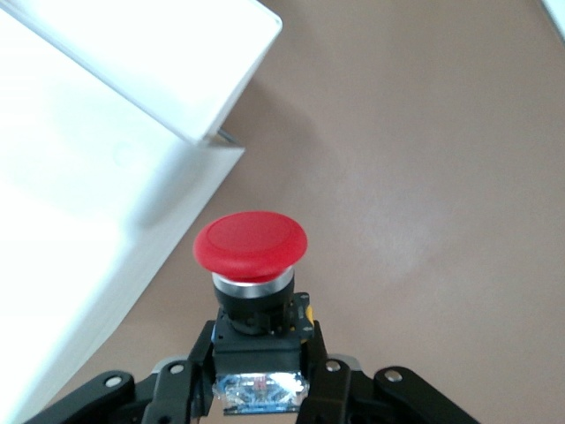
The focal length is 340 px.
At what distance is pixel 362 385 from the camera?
11.2 cm

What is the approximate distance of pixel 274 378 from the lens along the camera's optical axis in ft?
0.421

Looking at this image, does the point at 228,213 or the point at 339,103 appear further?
the point at 228,213

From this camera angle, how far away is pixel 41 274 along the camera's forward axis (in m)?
0.238

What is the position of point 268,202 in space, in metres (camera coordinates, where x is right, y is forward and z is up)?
(-0.023, 0.502, 0.016)

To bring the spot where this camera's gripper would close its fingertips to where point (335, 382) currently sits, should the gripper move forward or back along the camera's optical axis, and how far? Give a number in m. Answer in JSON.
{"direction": "back", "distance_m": 0.058}

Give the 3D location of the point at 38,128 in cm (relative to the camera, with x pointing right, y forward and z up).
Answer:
(-15.8, 21.7, 5.4)

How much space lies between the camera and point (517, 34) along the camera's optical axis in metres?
0.454

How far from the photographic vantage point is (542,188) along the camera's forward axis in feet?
1.609

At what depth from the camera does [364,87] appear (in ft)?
1.542

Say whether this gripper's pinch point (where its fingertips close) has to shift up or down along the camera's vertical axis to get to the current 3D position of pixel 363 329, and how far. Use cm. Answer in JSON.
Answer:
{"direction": "down", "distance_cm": 12.3}

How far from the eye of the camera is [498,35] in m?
0.454

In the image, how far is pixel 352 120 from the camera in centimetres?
47.9

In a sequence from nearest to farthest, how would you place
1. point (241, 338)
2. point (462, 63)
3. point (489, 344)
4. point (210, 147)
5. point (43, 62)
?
point (241, 338) → point (43, 62) → point (210, 147) → point (462, 63) → point (489, 344)

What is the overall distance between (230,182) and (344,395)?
421mm

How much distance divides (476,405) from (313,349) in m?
0.589

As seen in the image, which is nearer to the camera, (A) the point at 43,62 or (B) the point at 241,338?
(B) the point at 241,338

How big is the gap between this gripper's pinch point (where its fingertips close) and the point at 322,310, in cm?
38.6

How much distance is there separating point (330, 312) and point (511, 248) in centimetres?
28.8

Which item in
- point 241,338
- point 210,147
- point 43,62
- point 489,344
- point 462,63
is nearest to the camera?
point 241,338

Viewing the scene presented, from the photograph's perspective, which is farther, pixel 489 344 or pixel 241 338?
pixel 489 344

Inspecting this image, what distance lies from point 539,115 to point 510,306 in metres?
0.287

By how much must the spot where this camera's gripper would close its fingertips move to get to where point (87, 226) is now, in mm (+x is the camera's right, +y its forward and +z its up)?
(-122, 66, 51)

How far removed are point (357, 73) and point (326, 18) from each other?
8.4cm

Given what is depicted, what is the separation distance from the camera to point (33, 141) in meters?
0.218

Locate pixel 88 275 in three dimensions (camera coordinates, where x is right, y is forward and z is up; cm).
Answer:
(-13.8, 23.9, -4.4)

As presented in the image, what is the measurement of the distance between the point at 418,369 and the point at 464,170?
323 millimetres
